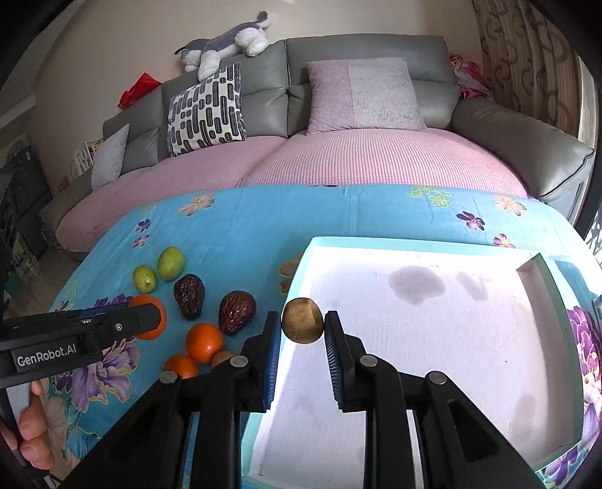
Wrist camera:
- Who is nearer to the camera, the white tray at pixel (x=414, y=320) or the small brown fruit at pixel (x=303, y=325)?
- The small brown fruit, I think.
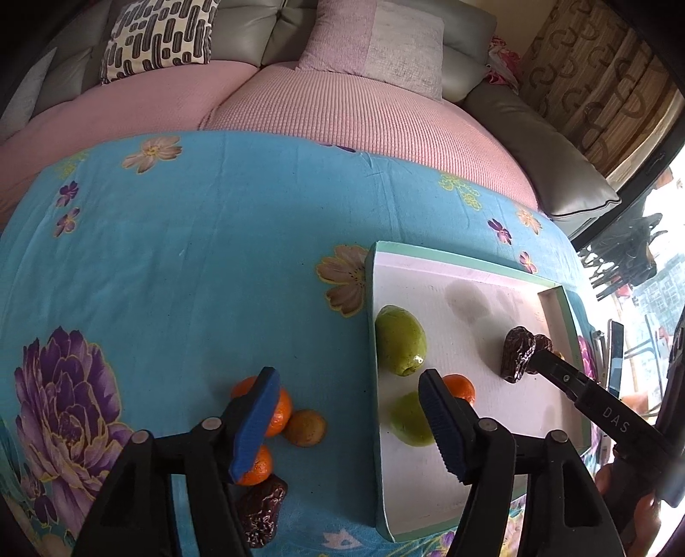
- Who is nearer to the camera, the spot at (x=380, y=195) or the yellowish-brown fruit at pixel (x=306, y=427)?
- The yellowish-brown fruit at pixel (x=306, y=427), I think.
